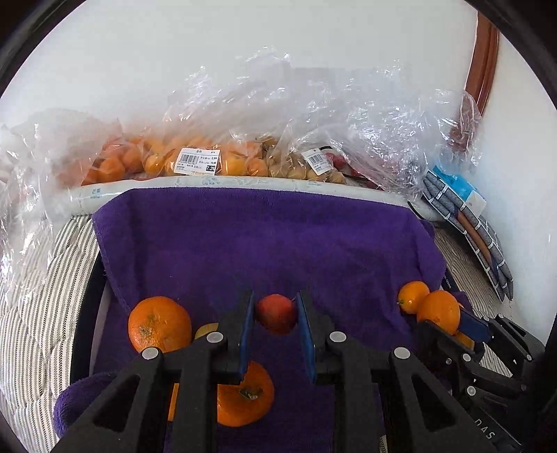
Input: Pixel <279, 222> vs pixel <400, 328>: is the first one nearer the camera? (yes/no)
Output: No.
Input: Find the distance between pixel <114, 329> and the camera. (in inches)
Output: 4.3 inches.
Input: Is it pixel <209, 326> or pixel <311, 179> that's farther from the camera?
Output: Pixel <311, 179>.
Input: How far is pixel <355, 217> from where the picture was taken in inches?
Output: 8.8 inches.
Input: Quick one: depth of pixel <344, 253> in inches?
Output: 7.8 inches.
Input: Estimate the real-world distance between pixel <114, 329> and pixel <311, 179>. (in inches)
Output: 10.1 inches.
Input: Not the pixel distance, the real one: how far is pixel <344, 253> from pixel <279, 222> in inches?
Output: 2.7 inches.
